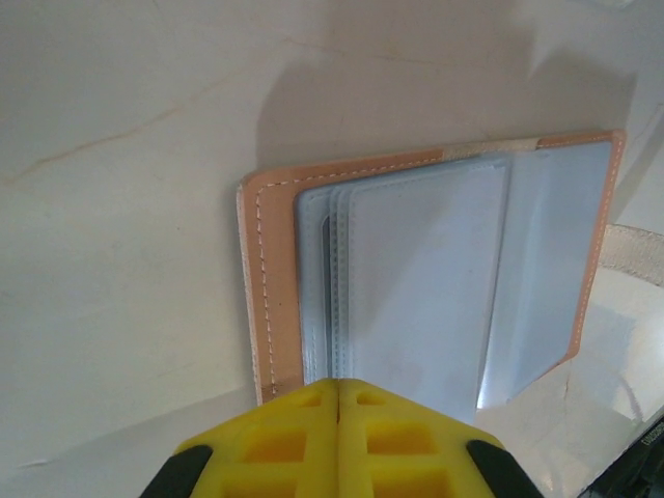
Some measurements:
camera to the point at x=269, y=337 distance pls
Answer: 4 inches.
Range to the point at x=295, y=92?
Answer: 3 inches.
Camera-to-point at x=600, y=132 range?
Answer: 6 inches.
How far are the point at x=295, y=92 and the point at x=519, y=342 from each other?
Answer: 5 inches.
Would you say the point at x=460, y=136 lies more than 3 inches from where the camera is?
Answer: Yes.
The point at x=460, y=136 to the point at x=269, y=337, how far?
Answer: 3 inches.
